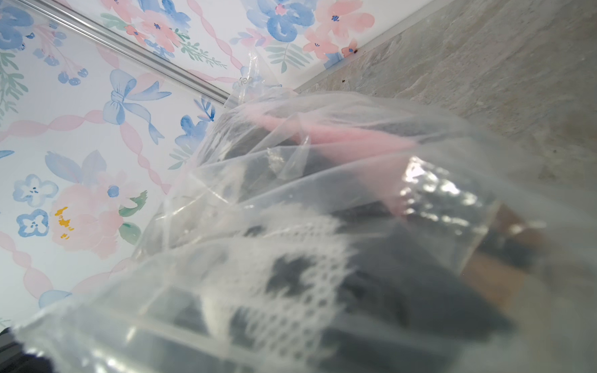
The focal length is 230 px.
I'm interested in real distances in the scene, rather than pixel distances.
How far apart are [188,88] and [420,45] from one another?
0.645m

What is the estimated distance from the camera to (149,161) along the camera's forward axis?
62.4 centimetres

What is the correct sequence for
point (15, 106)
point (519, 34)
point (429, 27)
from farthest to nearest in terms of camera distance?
point (15, 106), point (429, 27), point (519, 34)

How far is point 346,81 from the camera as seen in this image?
1.389ft

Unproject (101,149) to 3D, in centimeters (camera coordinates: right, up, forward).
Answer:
(-52.7, 9.4, 55.9)

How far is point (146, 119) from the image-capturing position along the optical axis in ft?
2.044

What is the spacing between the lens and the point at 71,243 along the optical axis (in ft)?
1.694

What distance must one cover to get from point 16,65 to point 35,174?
242 millimetres

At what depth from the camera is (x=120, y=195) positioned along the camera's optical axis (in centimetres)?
58.0

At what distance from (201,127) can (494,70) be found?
70.0 cm

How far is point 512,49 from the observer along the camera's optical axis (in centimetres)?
23.2

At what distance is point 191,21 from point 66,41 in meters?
0.356

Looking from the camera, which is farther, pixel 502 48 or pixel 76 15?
pixel 76 15

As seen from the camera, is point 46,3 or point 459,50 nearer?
point 459,50

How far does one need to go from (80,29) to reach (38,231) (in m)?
0.482

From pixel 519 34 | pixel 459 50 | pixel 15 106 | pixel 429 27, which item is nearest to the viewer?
pixel 519 34

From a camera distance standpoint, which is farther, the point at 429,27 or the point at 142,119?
the point at 142,119

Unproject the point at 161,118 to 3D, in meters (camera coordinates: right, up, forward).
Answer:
(-0.415, 0.191, 0.646)

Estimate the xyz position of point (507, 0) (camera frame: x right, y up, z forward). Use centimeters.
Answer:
(21.0, 17.5, 24.9)

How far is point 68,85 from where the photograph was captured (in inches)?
20.56

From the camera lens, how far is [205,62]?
1.981 ft

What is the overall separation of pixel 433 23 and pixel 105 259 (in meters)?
0.823

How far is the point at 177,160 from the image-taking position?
0.670m
